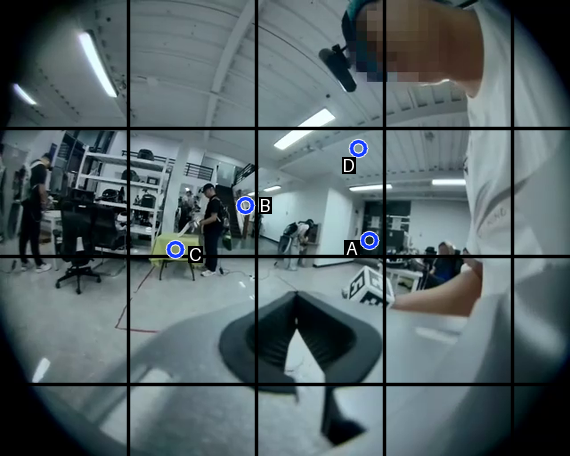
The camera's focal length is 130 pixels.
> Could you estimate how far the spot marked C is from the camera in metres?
1.64 m
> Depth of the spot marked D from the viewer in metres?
2.48 m
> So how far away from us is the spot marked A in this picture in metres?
5.04 m
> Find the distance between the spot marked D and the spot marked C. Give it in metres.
3.89 m
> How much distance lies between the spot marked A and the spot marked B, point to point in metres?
5.62 m
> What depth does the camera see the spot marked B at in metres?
5.97 m
